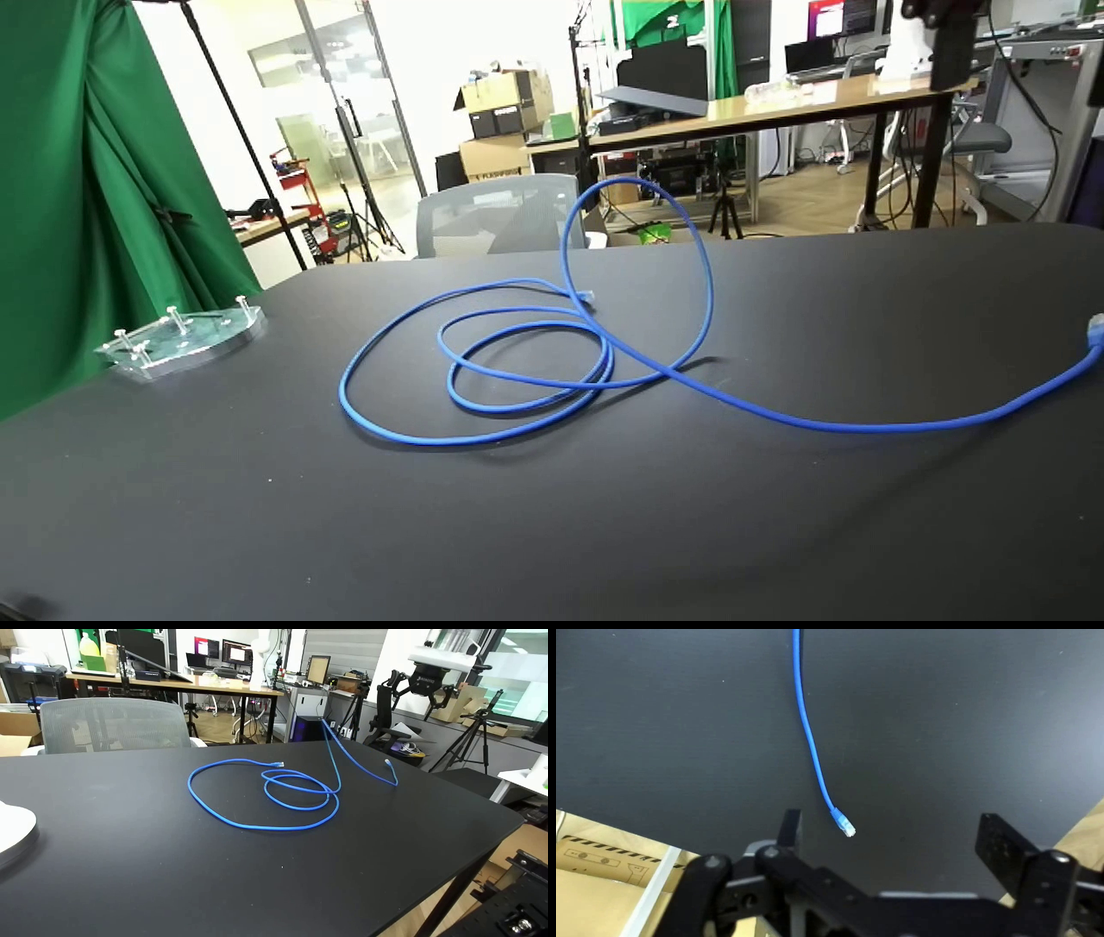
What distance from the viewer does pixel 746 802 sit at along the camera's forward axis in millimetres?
385

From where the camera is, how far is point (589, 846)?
118.8 cm

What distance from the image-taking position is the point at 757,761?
1.189 ft

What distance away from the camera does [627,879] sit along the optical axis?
114.4cm

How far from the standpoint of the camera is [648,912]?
39.76 inches

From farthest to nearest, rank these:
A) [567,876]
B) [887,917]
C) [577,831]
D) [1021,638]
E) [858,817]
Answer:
1. [577,831]
2. [567,876]
3. [858,817]
4. [1021,638]
5. [887,917]

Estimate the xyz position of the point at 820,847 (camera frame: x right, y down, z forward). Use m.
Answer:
(-0.012, 0.084, 0.428)

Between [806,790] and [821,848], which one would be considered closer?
[806,790]

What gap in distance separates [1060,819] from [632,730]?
53.3cm

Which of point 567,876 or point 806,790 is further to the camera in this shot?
point 567,876

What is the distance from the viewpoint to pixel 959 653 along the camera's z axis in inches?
12.95

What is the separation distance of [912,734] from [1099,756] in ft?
0.799

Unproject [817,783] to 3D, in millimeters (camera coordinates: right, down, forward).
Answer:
(-15, 0, 382)

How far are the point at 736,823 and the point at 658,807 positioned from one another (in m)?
0.088

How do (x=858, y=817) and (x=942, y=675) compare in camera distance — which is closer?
(x=942, y=675)

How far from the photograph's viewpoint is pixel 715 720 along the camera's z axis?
335 mm

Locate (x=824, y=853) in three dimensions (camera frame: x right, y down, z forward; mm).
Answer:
(-7, 94, 434)

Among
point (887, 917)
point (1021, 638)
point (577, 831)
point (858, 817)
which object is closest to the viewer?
point (887, 917)

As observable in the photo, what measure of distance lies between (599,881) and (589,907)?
10.6 centimetres

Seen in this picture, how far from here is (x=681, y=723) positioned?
0.333 meters

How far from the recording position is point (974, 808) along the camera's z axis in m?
0.422

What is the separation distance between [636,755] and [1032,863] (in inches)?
14.23

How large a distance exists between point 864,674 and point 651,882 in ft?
3.562
